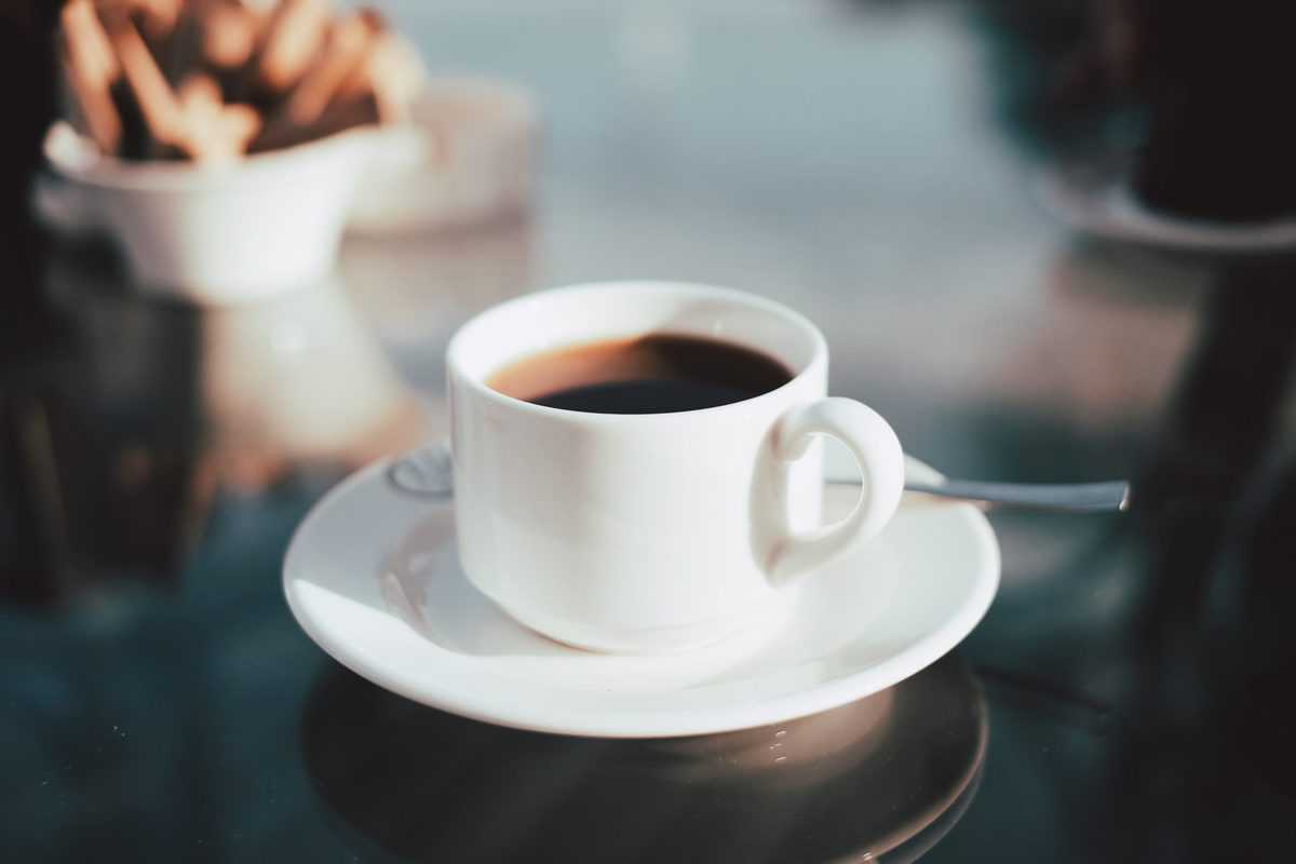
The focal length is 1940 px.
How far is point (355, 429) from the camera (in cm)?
48.6
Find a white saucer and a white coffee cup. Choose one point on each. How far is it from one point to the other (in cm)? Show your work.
White saucer: pixel (558, 688), depth ≈ 35.0 cm
White coffee cup: pixel (653, 475), depth ≈ 34.7 cm
Difference in the image plane ≈ 4.2 cm
Depth difference = 35.0 − 34.7 = 0.3 cm
Distance = √(difference in the image plane² + depth difference²) = √(4.2² + 0.3²) = 4.2 cm
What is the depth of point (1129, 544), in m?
0.428
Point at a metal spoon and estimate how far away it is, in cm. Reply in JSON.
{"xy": [1025, 495], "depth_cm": 39.4}
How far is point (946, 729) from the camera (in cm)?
36.0
